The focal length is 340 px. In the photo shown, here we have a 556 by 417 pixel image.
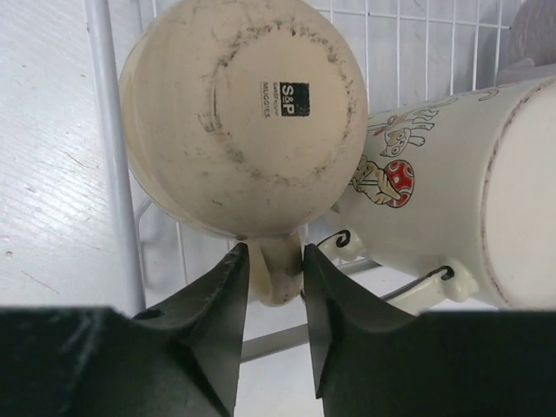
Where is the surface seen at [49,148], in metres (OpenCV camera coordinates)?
(-0.133, -0.036, 0.194)

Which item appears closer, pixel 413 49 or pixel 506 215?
pixel 506 215

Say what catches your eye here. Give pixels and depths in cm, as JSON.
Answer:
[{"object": "cream cup", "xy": [452, 200], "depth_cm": 13.0}]

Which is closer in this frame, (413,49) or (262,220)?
(262,220)

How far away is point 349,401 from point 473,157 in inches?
3.93

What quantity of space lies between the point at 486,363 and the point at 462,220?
0.356 ft

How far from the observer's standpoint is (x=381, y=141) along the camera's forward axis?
0.17 metres

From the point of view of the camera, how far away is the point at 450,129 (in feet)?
0.44

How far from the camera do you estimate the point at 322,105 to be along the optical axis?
0.374 feet

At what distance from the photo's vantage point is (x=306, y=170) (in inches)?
4.49

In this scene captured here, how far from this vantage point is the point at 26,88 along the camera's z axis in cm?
18.6

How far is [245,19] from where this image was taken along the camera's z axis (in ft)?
0.33

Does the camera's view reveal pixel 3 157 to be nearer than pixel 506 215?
No

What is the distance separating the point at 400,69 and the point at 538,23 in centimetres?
10.1

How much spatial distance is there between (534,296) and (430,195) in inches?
2.48

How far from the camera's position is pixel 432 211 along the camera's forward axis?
0.14m

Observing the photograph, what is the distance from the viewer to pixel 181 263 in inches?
9.19

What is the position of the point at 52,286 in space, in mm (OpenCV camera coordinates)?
(-138, 46, 204)
